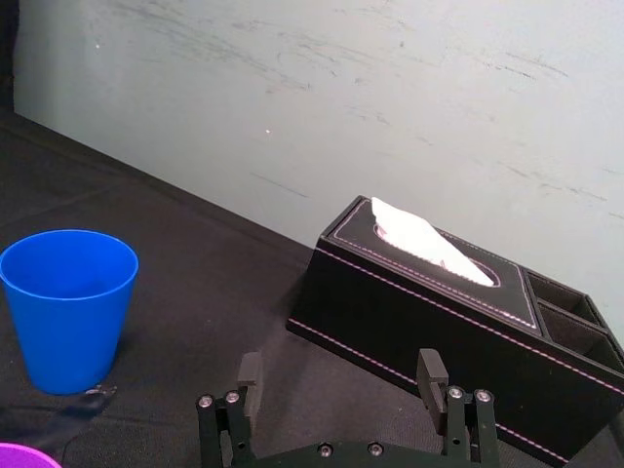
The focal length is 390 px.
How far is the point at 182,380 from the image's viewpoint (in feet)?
0.843

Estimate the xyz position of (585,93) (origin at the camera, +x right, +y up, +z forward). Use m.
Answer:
(0.371, 0.203, 0.524)

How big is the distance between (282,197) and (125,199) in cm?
34.5

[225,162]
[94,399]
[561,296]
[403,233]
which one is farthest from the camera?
[225,162]

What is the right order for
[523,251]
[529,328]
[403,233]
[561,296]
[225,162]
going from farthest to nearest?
[225,162], [523,251], [561,296], [403,233], [529,328]

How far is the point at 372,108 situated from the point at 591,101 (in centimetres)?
30.5

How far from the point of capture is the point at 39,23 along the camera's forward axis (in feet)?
2.594

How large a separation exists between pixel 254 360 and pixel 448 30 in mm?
569

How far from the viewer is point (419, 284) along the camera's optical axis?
0.273 meters

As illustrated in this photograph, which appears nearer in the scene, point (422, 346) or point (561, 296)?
point (422, 346)

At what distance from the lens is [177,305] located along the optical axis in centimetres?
31.6

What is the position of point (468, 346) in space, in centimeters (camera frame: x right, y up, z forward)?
(11.1, -7.7, 27.8)

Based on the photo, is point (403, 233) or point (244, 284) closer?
point (403, 233)

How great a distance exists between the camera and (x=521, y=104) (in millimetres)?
553

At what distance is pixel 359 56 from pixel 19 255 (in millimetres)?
550

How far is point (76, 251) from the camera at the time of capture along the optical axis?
0.758 ft

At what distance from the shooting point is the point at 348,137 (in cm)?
65.5

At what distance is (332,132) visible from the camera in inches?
26.02

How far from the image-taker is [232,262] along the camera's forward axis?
1.282ft

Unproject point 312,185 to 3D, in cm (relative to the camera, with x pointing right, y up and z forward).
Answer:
(-0.6, 10.0, 70.9)

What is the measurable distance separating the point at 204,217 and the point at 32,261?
0.238 meters

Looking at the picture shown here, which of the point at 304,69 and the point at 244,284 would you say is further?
the point at 304,69

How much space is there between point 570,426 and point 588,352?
0.067m
